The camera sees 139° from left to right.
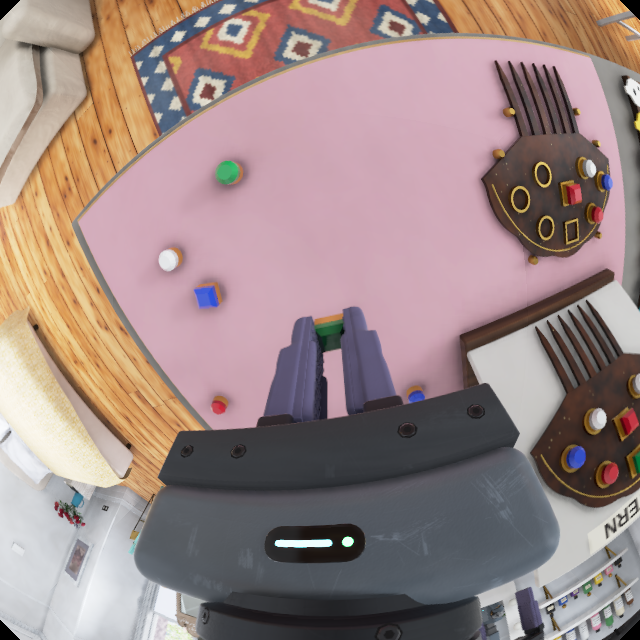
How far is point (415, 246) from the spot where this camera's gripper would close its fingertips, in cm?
9.5

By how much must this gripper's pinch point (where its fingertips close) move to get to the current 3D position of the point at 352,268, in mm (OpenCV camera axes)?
(17, -46, 40)

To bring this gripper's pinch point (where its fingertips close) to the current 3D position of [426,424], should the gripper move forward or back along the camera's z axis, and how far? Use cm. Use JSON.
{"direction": "back", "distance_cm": 9.8}

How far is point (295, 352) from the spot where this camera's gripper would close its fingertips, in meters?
0.042

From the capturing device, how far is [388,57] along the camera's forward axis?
0.116 m

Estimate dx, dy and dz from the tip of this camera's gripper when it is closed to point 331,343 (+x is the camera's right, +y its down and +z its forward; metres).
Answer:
(-0.001, 0.005, -0.009)

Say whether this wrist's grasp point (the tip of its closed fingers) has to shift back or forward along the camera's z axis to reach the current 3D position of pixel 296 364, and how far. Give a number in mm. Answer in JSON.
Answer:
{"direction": "back", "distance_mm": 45}

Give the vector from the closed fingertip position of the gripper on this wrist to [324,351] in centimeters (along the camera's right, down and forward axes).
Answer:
(-0.5, 1.0, -0.5)

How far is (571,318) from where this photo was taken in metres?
0.173

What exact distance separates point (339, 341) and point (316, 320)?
19 mm

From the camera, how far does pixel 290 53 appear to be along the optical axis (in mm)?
628

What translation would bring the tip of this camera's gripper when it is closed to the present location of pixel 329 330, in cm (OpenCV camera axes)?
(-0.2, -0.2, -1.1)

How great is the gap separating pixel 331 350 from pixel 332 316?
0.065 ft

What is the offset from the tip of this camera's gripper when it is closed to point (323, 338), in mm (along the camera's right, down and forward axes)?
(-5, 3, -10)

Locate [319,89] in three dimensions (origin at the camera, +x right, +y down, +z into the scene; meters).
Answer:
(0.000, -0.157, 0.132)

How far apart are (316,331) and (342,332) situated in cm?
1.4

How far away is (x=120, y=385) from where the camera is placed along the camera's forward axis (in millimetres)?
1419

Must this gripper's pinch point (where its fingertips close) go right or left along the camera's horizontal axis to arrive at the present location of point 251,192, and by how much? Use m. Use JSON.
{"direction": "left", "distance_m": 0.056}

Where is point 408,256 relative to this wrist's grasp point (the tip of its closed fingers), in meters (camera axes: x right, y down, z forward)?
(0.059, -0.055, 0.034)

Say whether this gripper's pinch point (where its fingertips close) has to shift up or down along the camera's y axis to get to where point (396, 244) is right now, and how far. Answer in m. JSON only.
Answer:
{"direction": "up", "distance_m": 0.063}
